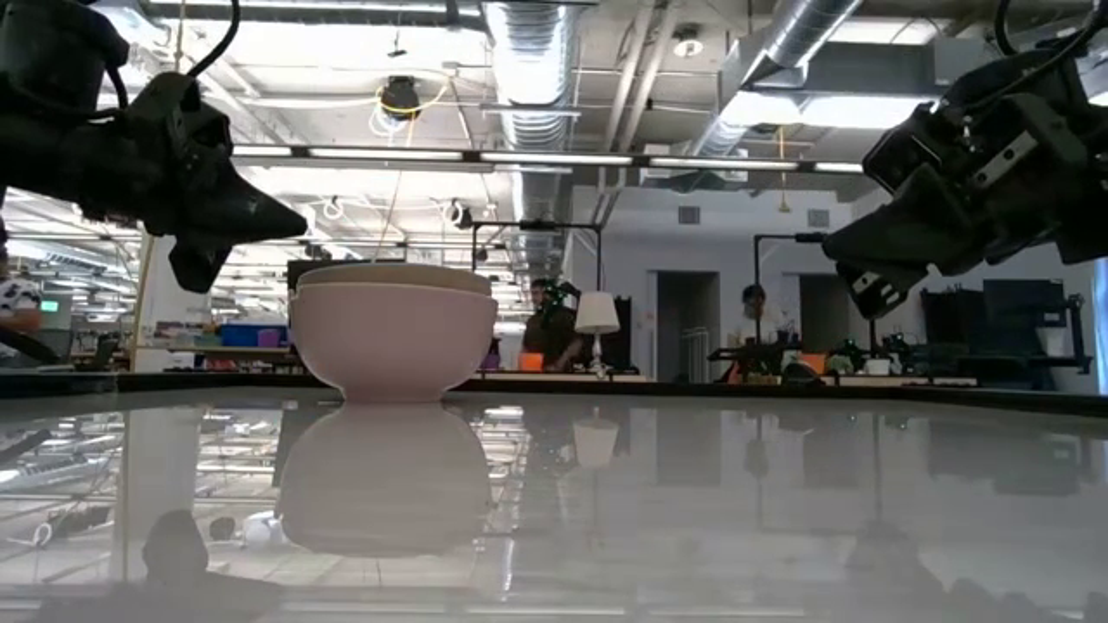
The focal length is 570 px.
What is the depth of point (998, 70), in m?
0.395
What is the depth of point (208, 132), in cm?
45.2
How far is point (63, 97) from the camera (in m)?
0.400
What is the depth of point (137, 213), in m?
0.405
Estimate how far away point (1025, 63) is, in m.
0.387
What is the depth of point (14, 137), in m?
0.376
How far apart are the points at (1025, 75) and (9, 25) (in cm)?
70.8
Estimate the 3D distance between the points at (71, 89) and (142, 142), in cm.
11.0
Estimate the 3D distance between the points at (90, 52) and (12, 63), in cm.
4.5
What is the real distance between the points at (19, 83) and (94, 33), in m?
0.060
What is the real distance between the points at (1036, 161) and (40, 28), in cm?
63.6
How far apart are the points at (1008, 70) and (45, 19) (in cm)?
66.6
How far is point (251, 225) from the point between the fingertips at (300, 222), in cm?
3.4
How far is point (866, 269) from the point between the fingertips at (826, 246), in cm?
3.6
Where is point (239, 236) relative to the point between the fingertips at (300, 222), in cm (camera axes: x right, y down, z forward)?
-4.1, 1.3, -1.3
